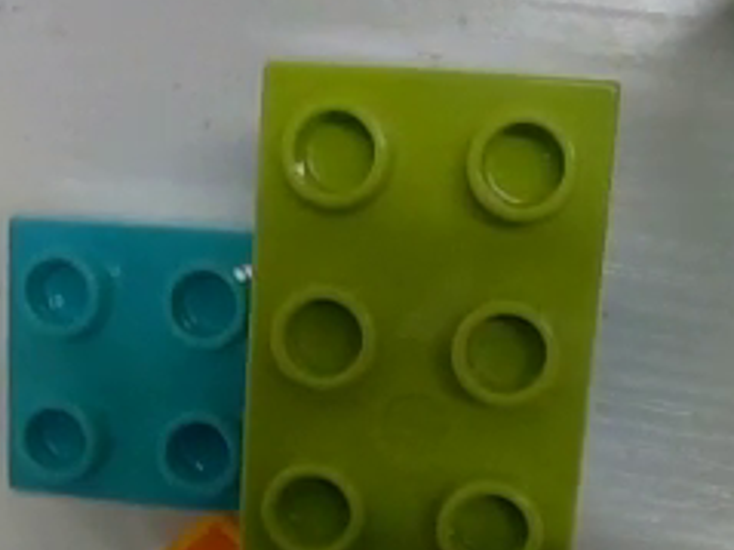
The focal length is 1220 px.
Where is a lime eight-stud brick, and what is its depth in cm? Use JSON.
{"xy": [434, 204], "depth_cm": 10.6}
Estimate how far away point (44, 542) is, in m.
0.16
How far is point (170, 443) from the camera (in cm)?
13.5
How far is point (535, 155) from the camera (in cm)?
10.5
